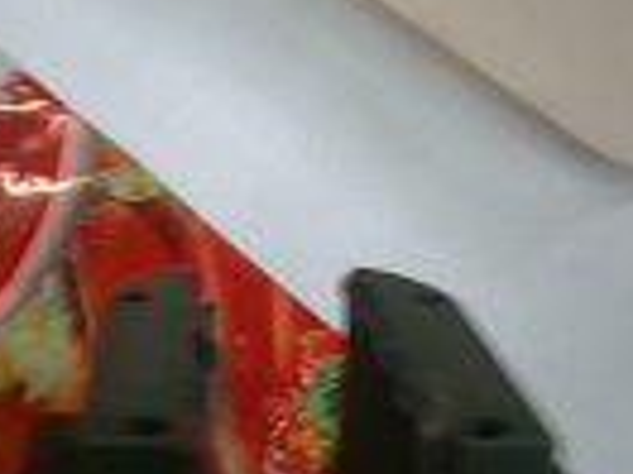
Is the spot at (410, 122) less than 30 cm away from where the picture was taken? yes
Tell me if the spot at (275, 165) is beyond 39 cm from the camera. no
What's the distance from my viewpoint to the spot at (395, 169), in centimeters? 20.1 cm
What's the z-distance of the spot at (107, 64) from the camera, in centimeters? 18.7 cm
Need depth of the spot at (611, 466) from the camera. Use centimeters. 18.6 cm
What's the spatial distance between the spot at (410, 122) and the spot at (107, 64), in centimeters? 5.9 cm
